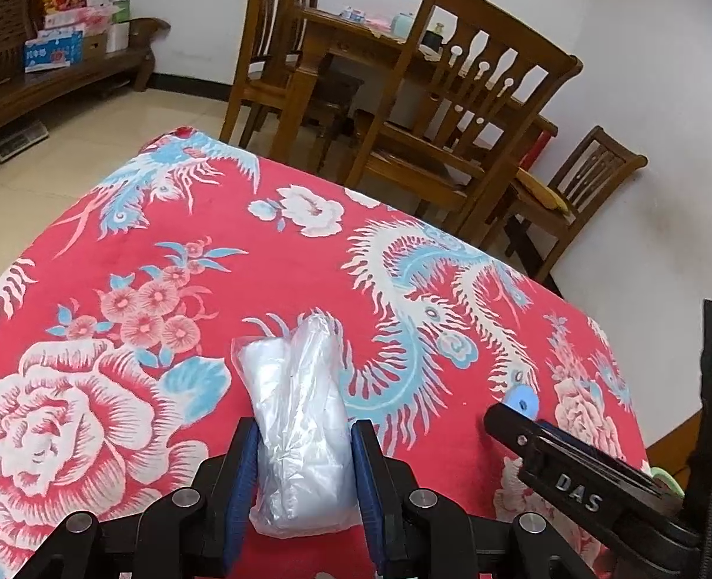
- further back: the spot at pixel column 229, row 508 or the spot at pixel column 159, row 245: the spot at pixel column 159, row 245
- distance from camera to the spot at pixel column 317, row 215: 29.2 cm
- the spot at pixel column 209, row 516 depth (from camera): 6.2 cm
